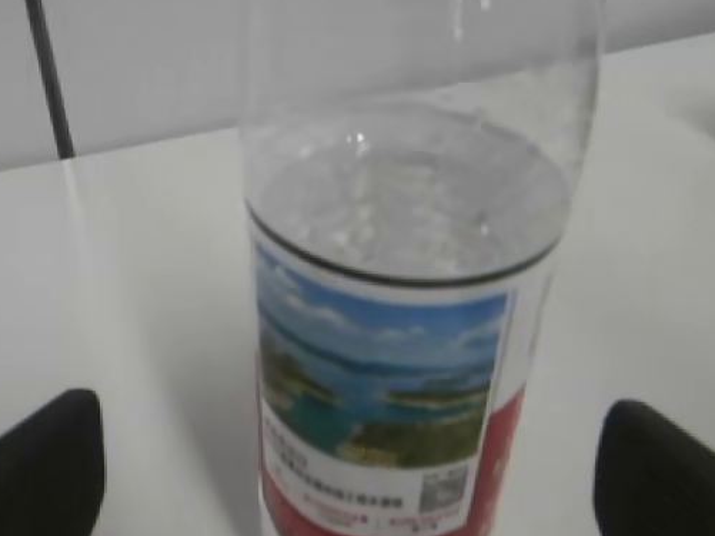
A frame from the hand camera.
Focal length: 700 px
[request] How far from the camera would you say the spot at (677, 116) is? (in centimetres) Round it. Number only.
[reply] 45
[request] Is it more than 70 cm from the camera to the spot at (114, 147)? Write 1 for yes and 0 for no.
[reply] 0
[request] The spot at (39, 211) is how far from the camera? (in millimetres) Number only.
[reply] 335
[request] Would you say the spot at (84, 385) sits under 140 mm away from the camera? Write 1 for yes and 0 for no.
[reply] 0
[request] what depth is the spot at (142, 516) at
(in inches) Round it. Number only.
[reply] 8
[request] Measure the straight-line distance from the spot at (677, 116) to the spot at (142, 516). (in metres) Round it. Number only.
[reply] 0.40
